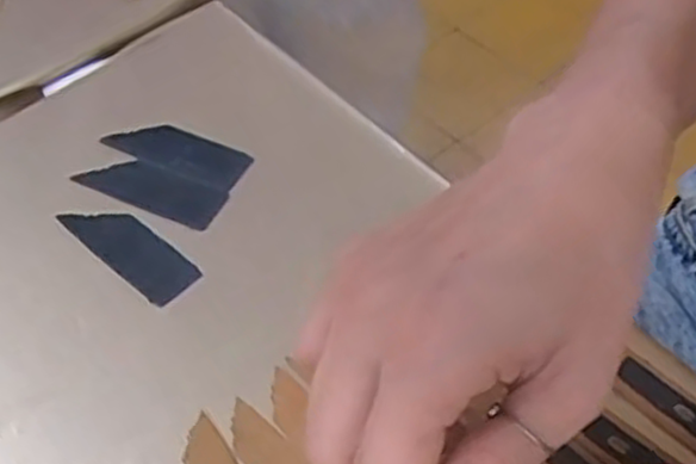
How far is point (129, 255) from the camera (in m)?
0.347
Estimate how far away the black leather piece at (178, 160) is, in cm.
37.6
